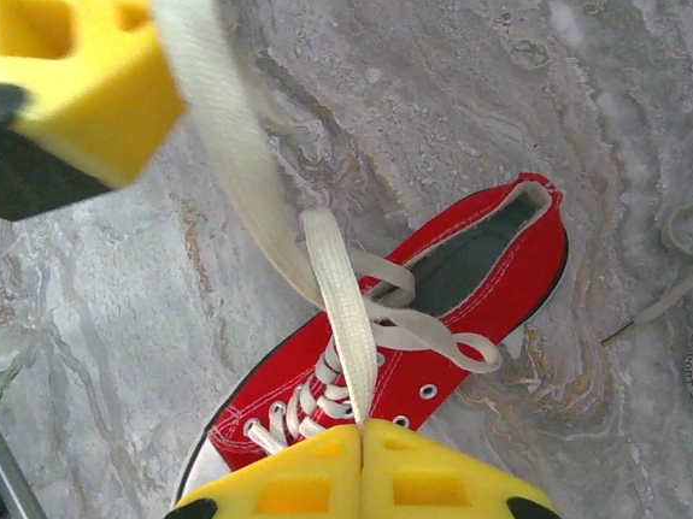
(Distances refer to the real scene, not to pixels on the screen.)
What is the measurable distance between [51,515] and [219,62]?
1.191 feet

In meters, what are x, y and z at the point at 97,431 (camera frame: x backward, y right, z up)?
(-0.315, -0.168, -0.116)

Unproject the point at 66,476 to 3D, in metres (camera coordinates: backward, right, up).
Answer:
(-0.315, -0.188, -0.146)

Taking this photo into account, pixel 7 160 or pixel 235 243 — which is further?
pixel 235 243

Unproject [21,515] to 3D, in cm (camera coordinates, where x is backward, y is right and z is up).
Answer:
(-32.0, -22.3, -17.6)

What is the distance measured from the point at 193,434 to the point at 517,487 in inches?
10.44

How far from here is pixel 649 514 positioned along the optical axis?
20.3cm

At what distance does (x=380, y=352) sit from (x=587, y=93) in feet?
0.596

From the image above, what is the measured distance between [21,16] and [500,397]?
0.762ft

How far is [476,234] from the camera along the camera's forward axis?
0.646ft

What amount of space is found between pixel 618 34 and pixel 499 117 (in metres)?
0.076

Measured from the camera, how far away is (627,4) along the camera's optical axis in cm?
25.6

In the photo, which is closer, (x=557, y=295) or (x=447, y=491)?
(x=447, y=491)

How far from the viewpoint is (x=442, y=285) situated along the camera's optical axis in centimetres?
19.9

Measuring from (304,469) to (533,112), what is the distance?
247mm

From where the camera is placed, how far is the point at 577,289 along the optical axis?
9.19 inches

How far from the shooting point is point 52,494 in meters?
0.316

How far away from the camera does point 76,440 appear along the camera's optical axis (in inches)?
12.56

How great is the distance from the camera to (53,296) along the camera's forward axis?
13.94 inches

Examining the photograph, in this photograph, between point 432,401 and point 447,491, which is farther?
point 432,401

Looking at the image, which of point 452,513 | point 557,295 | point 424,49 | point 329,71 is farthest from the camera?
point 329,71

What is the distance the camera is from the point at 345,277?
9.5 cm

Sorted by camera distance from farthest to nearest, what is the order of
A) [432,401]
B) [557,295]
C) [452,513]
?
1. [557,295]
2. [432,401]
3. [452,513]
